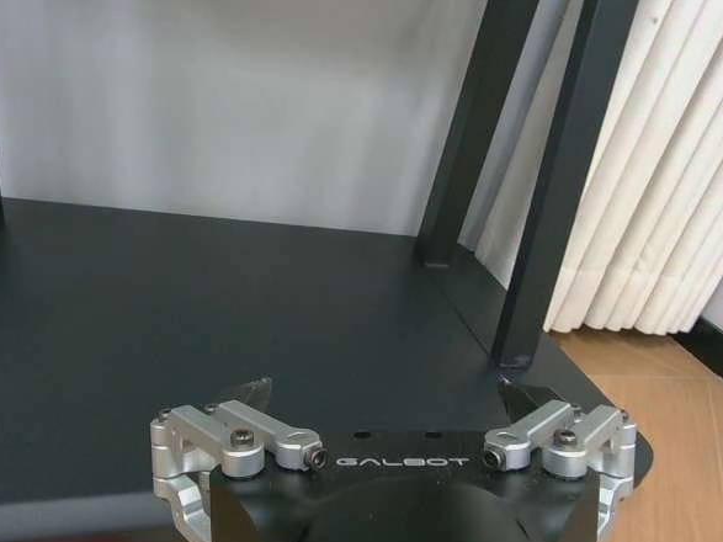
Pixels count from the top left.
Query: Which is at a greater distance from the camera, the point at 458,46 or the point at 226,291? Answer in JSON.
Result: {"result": "point at 458,46"}
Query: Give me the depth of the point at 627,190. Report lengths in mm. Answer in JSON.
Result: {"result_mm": 592}
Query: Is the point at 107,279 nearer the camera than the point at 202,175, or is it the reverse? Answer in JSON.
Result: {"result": "point at 107,279"}
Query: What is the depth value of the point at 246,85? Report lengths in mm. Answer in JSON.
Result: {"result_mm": 586}
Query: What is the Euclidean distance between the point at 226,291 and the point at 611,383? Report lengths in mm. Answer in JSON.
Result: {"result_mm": 523}
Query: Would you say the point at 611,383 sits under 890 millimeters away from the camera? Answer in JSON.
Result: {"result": true}
